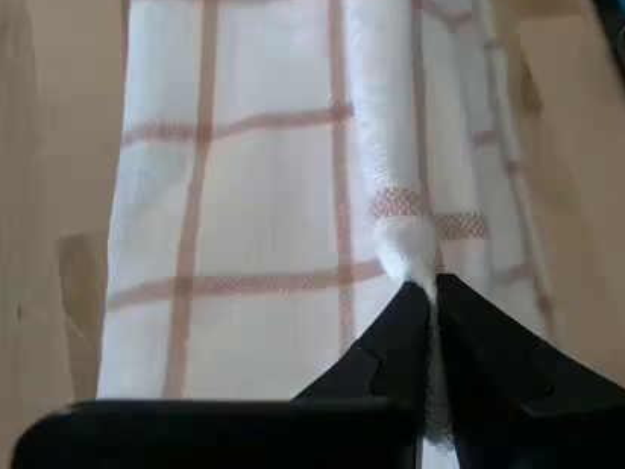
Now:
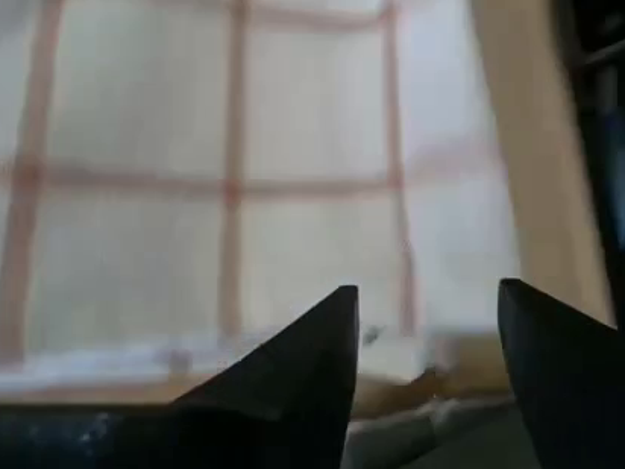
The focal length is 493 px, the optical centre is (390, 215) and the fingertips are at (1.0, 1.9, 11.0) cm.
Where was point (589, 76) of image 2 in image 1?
out of view
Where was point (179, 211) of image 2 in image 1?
[292, 305]
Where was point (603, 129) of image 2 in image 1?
out of view
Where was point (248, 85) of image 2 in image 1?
[350, 181]
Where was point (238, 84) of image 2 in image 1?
[343, 182]
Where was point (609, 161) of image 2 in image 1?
out of view
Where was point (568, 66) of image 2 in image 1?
out of view
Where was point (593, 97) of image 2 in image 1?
out of view
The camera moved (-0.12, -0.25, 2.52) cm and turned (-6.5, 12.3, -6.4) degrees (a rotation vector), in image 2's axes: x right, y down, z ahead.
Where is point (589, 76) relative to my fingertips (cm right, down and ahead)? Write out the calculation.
Same point in image 1: out of view, so can't triangulate
Depth by eye ≈ 23.5 cm
Right of the camera = (x - centre x) · depth / focal length = (589 - 390) · 23.5 / 493 = 9.5 cm
Down from the camera = (y - centre y) · depth / focal length = (76 - 215) · 23.5 / 493 = -6.6 cm
Offset = (right, down, depth) - fingertips = (9.5, -6.6, 23.5) - (1.0, 1.9, 11.0) = (8.5, -8.5, 12.5) cm
Would closing now pinch that exact spot? no
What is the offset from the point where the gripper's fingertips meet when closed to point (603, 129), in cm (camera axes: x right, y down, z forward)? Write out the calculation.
Same point in image 1: out of view, so can't triangulate
Depth by eye ≈ 24.1 cm
Right of the camera = (x - centre x) · depth / focal length = (603 - 390) · 24.1 / 493 = 10.4 cm
Down from the camera = (y - centre y) · depth / focal length = (129 - 215) · 24.1 / 493 = -4.2 cm
Offset = (right, down, depth) - fingertips = (10.4, -4.2, 24.1) - (1.0, 1.9, 11.0) = (9.4, -6.1, 13.1) cm
Would closing now pinch that exact spot? no
